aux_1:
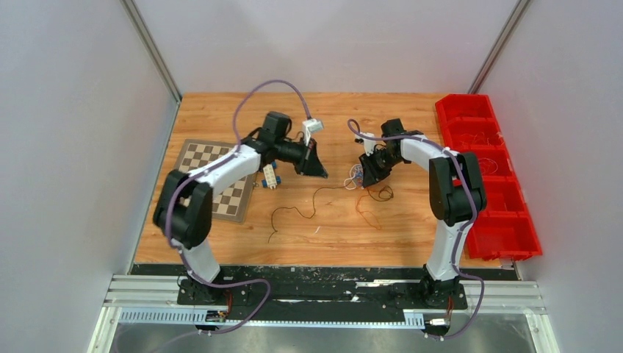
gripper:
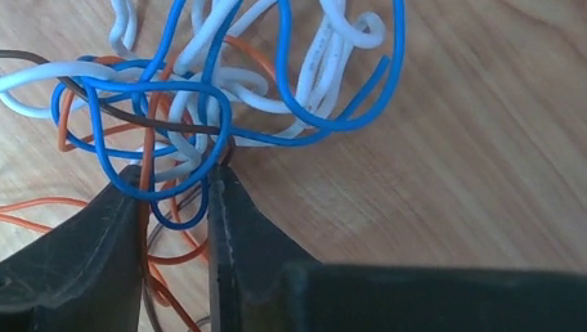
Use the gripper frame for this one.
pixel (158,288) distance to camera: 174 millimeters
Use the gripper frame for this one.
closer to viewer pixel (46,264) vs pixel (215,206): Pixel (46,264)
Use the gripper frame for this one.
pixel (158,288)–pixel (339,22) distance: 106 millimeters
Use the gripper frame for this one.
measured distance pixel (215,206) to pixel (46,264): 41 millimeters
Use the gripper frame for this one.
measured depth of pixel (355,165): 144 millimeters
